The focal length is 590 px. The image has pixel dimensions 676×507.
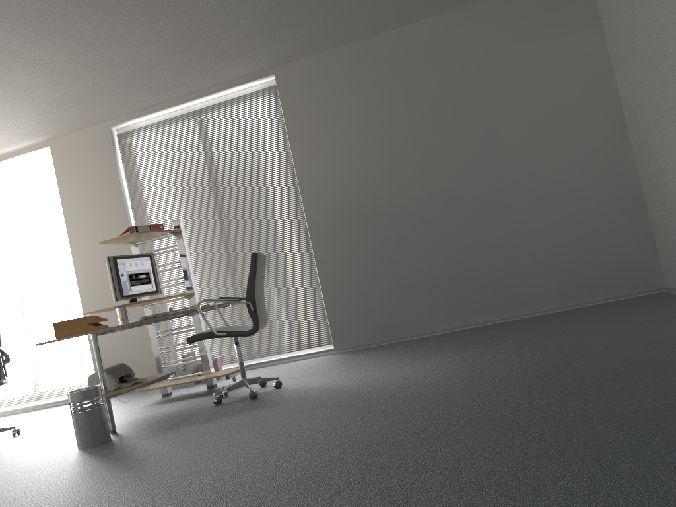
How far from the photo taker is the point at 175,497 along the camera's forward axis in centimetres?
234

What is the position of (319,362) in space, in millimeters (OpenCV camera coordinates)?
(-177, 1022, 5508)

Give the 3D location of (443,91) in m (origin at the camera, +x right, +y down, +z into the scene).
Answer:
(1.01, -1.55, 5.61)

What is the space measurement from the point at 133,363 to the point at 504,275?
406 centimetres

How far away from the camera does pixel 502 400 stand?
8.92ft

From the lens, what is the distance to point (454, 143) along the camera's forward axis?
5591 millimetres

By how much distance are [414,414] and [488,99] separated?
3.65 metres

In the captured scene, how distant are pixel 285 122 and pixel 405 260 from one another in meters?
1.88

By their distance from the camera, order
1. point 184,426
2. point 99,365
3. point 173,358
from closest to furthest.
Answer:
point 184,426
point 99,365
point 173,358

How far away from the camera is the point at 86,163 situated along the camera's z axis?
260 inches

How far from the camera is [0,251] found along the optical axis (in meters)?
7.00

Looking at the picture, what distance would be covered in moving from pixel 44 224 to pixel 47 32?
10.4 feet

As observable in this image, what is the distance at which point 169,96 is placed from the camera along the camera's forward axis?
617 centimetres

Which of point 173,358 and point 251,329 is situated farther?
point 173,358

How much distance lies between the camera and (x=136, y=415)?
15.4ft

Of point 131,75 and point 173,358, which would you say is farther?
point 173,358

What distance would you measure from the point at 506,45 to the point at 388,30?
1.14 meters

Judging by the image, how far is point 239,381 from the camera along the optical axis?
14.8 ft

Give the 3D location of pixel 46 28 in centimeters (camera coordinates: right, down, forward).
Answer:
(-215, -166, 433)

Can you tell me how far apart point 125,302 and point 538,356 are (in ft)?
15.2

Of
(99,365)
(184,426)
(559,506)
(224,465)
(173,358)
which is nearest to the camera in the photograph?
(559,506)

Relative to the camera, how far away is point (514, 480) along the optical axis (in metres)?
1.77

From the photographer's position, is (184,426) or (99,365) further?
(99,365)
